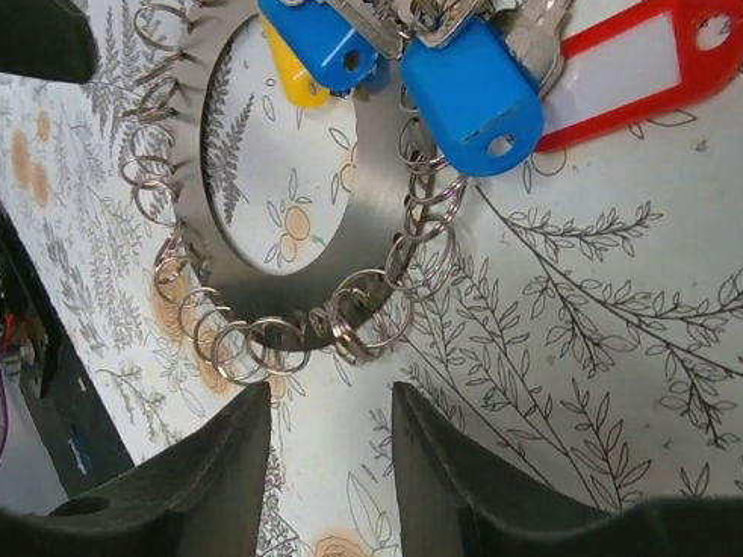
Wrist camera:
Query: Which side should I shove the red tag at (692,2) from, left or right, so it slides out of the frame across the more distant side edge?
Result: right
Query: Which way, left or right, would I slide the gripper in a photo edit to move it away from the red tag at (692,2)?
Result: left
